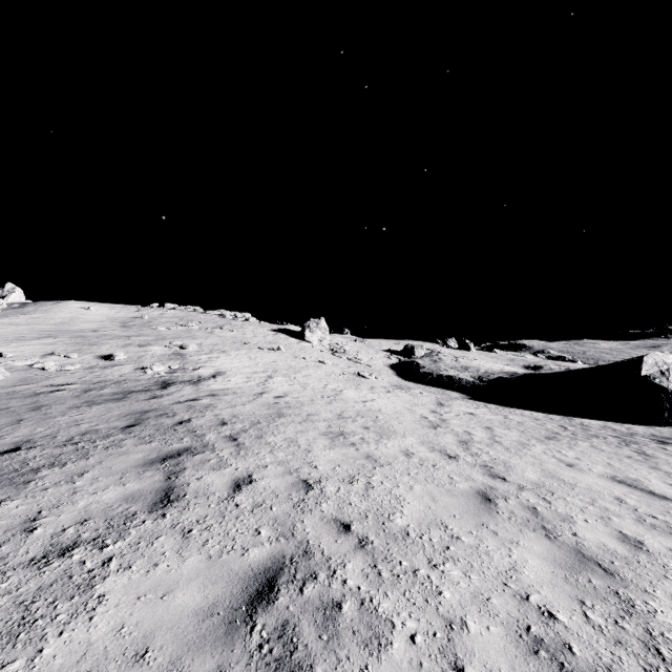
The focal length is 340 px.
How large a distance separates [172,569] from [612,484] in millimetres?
8470

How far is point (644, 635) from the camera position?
10.2 ft

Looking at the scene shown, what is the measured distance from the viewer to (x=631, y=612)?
3.38m

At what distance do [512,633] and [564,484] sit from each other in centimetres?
502

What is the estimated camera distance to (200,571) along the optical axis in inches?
140

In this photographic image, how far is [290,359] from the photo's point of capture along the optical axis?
89.4 feet

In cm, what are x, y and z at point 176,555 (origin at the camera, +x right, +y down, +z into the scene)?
(-179, 248, 378)

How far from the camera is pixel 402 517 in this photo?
4902 mm

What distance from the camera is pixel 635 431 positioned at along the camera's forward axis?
1902 centimetres

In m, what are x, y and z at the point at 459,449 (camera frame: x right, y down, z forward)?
(3.25, 3.00, 8.86)

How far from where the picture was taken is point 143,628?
9.40ft

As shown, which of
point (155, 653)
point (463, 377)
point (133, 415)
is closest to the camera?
point (155, 653)

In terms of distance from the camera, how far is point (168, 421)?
896cm

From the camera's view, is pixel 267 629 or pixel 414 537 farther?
pixel 414 537

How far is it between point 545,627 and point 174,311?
155 ft

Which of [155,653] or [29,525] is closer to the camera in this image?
[155,653]

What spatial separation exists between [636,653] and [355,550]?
2.62 metres

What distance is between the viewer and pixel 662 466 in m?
9.55

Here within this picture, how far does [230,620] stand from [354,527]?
191cm

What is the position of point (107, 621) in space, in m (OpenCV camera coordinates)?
(-1.98, 2.47, 2.92)

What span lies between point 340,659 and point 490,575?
2.02 metres

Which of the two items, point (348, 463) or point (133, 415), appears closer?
point (348, 463)

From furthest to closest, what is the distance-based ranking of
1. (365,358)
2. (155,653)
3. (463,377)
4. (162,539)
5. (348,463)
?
(365,358), (463,377), (348,463), (162,539), (155,653)
